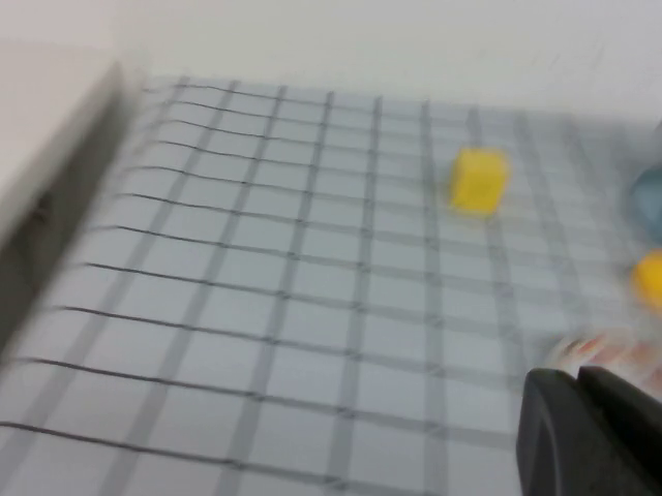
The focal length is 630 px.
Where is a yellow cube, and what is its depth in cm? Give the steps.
Location: (481, 173)
Opposite edges: (474, 213), (484, 149)
Size in the image = sqrt((484 - 474)^2 + (213 - 149)^2) = 65 px
Physical size: about 5.3 cm
Distance from the camera = focal length * physical size / size in the image = 630 * 5.3 / 65 = 51.4 cm
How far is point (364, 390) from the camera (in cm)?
34.2
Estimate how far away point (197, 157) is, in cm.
51.6
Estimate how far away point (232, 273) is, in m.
0.404
